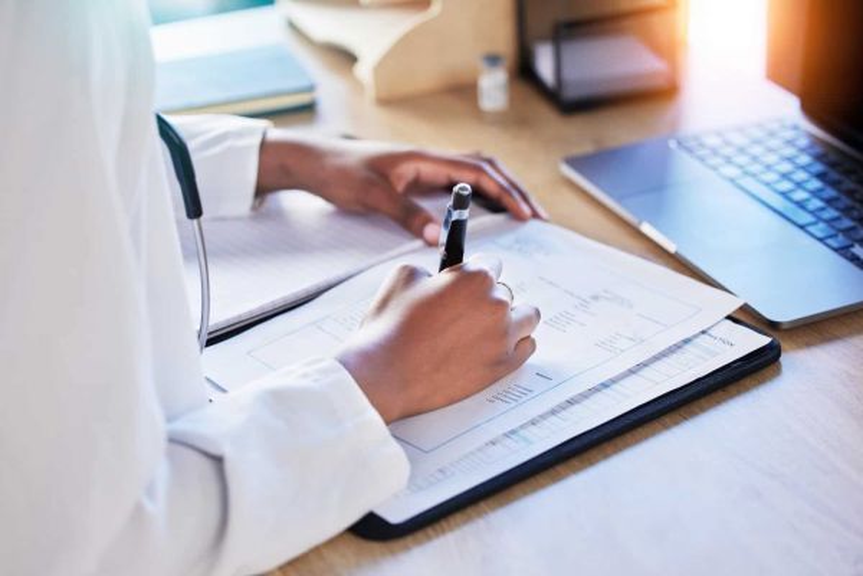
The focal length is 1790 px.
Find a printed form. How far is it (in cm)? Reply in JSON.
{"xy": [567, 354], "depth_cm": 107.3}
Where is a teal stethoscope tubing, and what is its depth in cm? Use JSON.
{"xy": [190, 212], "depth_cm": 109.3}
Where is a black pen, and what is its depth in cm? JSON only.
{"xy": [455, 228], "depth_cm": 108.9}
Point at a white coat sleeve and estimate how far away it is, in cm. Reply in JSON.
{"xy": [222, 160], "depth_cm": 128.9}
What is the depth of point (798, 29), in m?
1.331
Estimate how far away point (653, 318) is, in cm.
110.2
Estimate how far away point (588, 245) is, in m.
1.203
